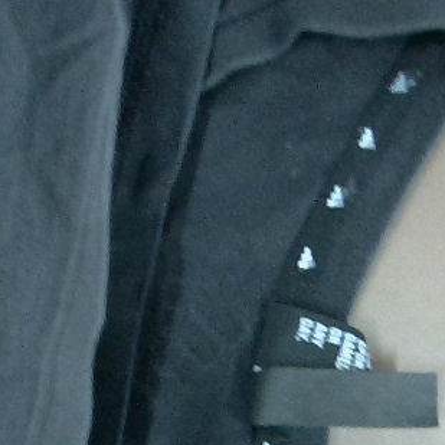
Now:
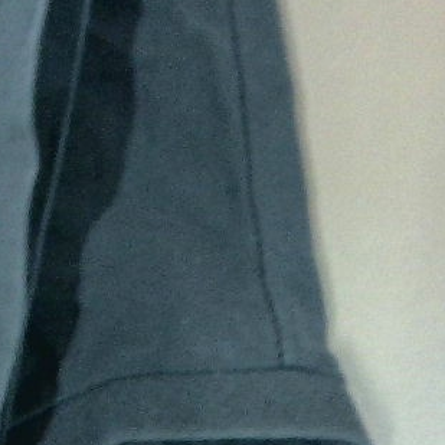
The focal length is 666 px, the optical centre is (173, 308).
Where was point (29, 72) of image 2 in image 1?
out of view
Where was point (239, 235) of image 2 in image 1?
out of view
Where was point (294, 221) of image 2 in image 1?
out of view
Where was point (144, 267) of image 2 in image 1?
out of view
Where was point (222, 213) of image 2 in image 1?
out of view
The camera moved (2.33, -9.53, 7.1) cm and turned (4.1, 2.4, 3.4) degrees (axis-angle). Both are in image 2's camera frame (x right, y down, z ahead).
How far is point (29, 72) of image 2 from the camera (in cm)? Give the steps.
Match in image 1: out of view, so can't triangulate
Depth by eye ~ 16.1 cm
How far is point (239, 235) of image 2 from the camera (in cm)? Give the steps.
Match in image 1: out of view, so can't triangulate
Depth by eye ~ 16.9 cm
